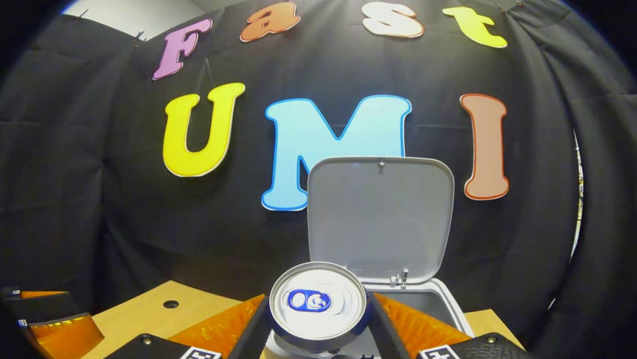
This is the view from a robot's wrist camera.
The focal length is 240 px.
The point at (323, 290) vs the point at (390, 100), which is nearer the lens?
Options: the point at (390, 100) | the point at (323, 290)
the point at (323, 290)
Say which is nearer to the lens: the point at (170, 279) or the pop can at (318, 304).
Options: the pop can at (318, 304) | the point at (170, 279)
the pop can at (318, 304)
From where the camera is, is the point at (234, 54) the more distant one compared to the point at (324, 153)?
Options: Yes | No
Yes
Could you check if the point at (313, 318) is closer to the camera than 0.2 m?
Options: No | Yes
Yes
Guess how far the point at (366, 317) is from the lens.
Options: 0.11 m | 0.02 m | 0.01 m | 0.05 m
0.11 m
If you measured straight from the point at (234, 54) to the pop can at (318, 304) with a ruler, what would you get?
Options: 0.78 m | 0.37 m
0.78 m
